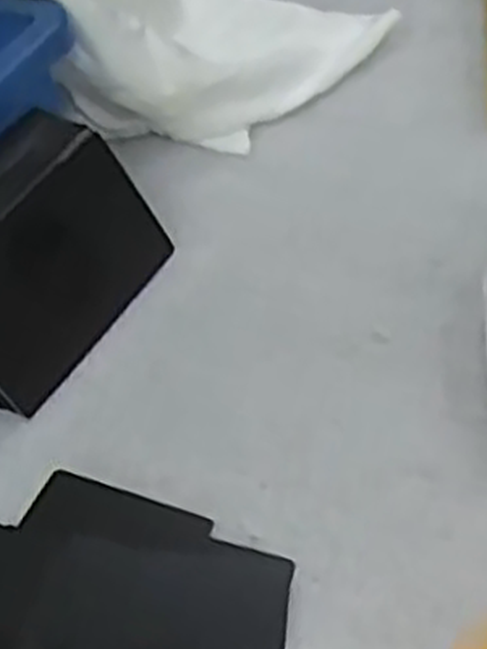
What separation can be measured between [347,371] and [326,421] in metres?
0.020

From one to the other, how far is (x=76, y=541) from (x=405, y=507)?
9.4cm

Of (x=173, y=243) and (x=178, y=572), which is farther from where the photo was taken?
(x=173, y=243)

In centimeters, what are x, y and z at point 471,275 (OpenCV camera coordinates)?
(8.0, -1.7, 35.5)

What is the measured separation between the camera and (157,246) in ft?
1.224

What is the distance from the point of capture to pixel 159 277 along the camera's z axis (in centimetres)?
37.3

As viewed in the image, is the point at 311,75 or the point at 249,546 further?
the point at 311,75

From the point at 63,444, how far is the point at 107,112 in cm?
15.2

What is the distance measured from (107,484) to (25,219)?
0.294 feet

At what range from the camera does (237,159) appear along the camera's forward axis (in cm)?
40.5

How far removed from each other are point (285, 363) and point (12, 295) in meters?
0.089

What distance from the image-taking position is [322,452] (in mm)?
309

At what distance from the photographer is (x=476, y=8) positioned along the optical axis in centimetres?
45.1

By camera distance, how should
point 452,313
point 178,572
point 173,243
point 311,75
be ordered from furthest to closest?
1. point 311,75
2. point 173,243
3. point 452,313
4. point 178,572

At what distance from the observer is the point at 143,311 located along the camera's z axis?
363mm

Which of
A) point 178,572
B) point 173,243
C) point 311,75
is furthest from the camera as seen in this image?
point 311,75

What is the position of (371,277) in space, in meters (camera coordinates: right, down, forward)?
(0.045, -0.016, 0.357)

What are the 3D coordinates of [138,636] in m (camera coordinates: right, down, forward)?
(-0.027, 0.082, 0.275)

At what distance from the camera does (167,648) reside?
0.893 ft

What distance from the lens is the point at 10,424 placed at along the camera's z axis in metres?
0.334

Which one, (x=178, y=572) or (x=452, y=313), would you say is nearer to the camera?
(x=178, y=572)

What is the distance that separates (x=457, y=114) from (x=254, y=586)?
21.9 cm

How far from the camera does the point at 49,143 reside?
0.344 meters
